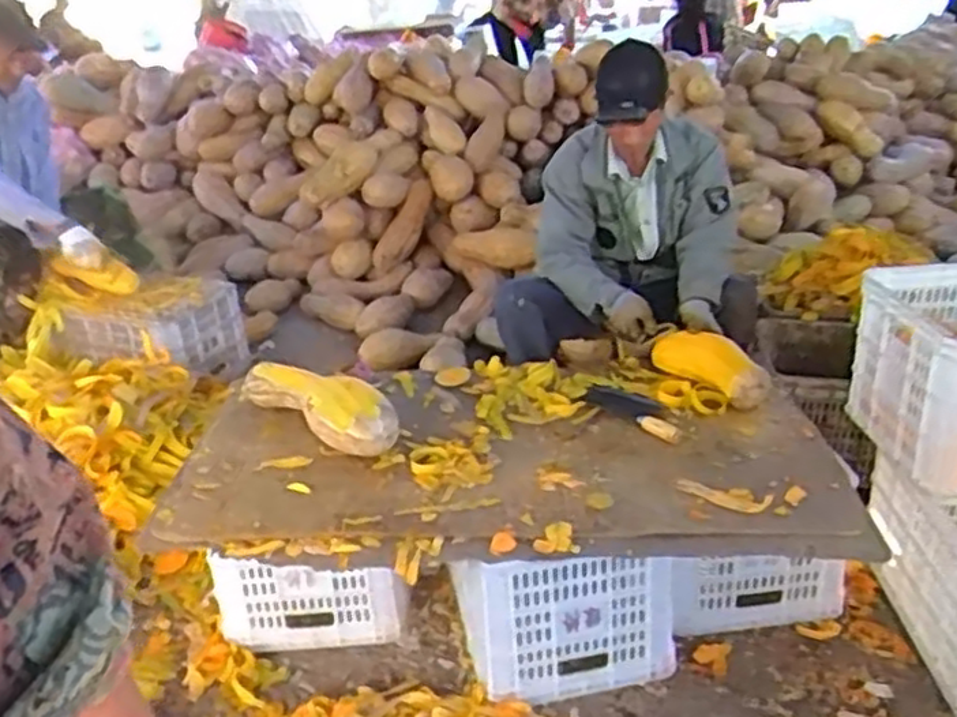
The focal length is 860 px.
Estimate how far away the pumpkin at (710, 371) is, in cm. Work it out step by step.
Endpoints: (657, 336), (768, 391)
Real span ≈ 25.3 cm
Apparent span = sqrt((768 - 657)^2 + (391 - 336)^2) = 124 px
Depth = focal length * real span / apparent span = 860 * 25.3 / 124 = 175.5 cm
